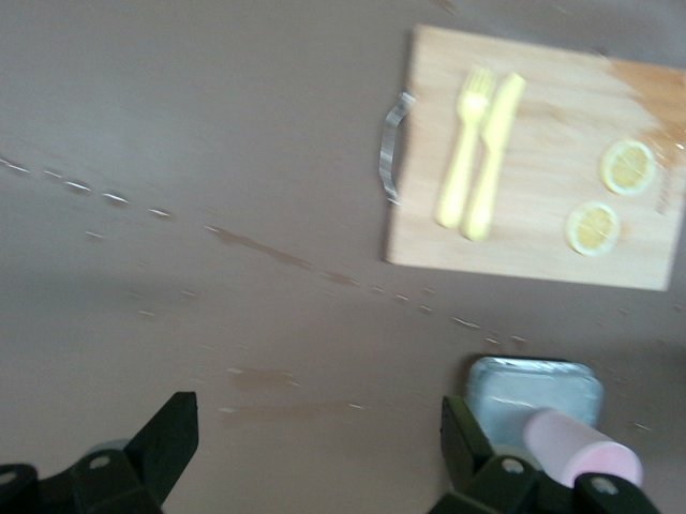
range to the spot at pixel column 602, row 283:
47.5 centimeters
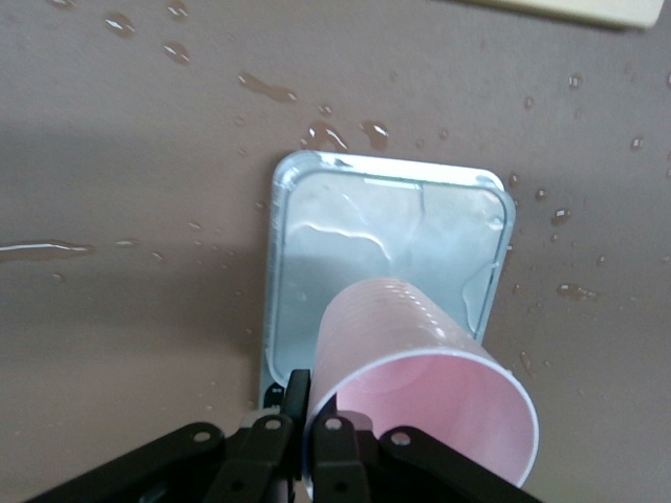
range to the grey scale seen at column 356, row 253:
23.8 centimeters
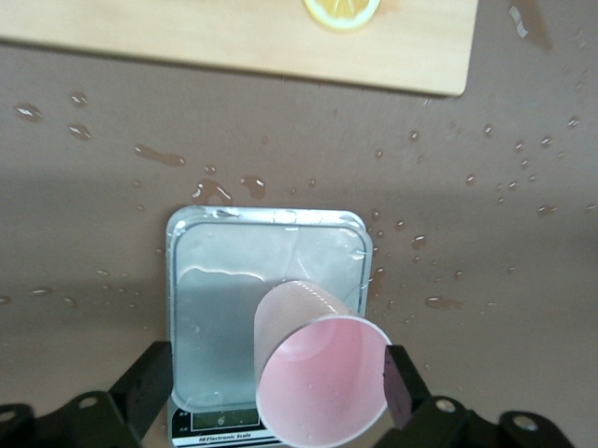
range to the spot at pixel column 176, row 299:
24.3 centimeters
